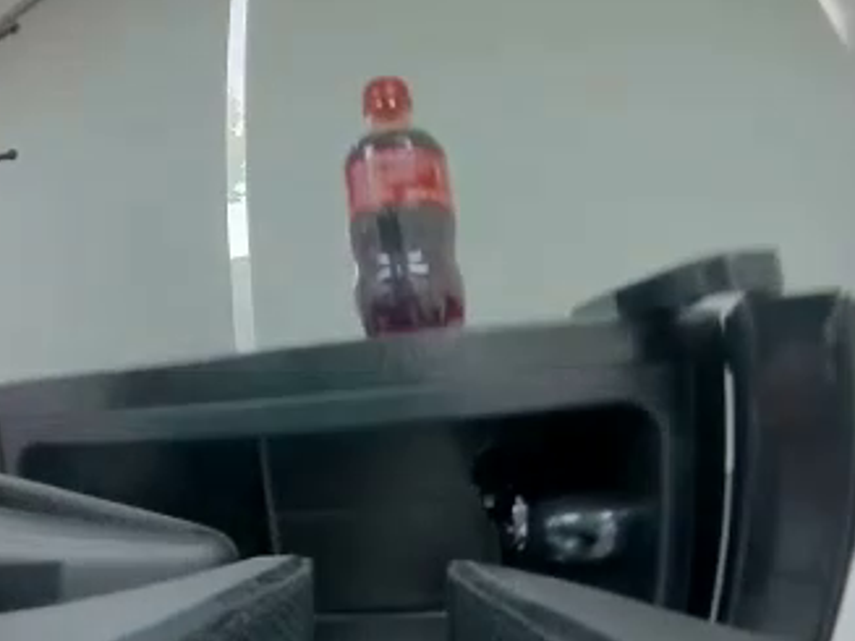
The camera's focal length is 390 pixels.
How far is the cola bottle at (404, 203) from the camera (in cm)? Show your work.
Actual size ≈ 5.4 cm
Opposite edges: (349, 210), (450, 198)
Size in the image = √((450 − 349)² + (210 − 198)²) = 102 px
Depth = focal length × actual size / size in the image = 390 × 5.4 / 102 = 20.6 cm
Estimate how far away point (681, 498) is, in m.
0.138
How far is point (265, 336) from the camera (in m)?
0.742
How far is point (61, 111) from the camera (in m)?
0.807
